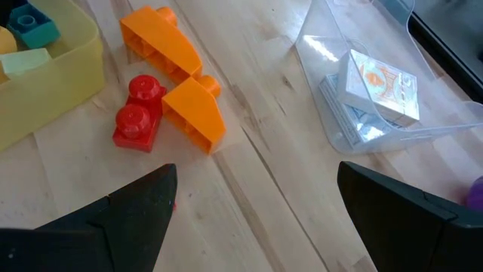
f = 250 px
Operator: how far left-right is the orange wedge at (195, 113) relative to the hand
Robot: Left 2.0 inches.
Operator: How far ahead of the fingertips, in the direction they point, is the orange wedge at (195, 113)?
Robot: ~4.7 inches.
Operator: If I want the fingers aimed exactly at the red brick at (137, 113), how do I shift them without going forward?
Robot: Left 3.8 inches / up 0.0 inches.
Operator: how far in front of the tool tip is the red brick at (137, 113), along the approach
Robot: ~4.0 inches.
